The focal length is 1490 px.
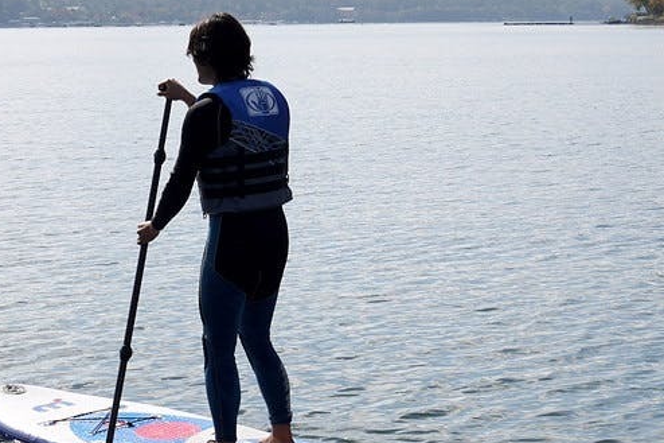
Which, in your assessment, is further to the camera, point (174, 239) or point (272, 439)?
point (174, 239)

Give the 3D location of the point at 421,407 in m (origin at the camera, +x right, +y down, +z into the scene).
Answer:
(0.78, 1.61, 12.94)

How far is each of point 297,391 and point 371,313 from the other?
355 centimetres

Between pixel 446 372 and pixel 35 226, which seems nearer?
pixel 446 372

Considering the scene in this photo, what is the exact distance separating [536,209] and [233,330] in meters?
17.2

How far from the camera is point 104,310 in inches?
682

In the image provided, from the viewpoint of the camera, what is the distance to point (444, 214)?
84.3ft

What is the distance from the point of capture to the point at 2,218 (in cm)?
2591

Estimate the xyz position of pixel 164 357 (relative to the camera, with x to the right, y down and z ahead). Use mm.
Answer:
(-1677, 1360, 14949)

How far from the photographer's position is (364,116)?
5720 cm

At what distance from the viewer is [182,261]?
2085 cm

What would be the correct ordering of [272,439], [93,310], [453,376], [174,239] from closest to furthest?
[272,439]
[453,376]
[93,310]
[174,239]

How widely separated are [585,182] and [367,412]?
1914 cm

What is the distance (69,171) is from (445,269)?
1775 centimetres

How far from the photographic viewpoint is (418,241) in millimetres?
22421

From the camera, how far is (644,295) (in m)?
17.9

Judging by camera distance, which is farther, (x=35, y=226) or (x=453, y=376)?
(x=35, y=226)

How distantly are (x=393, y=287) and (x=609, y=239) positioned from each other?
532 cm

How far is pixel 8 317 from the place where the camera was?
16.9 meters

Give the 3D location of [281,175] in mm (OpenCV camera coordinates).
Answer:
(-327, -296, 9683)

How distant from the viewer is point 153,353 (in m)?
15.1

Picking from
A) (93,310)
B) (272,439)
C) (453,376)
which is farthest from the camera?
(93,310)

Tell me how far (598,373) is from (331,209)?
42.8 ft
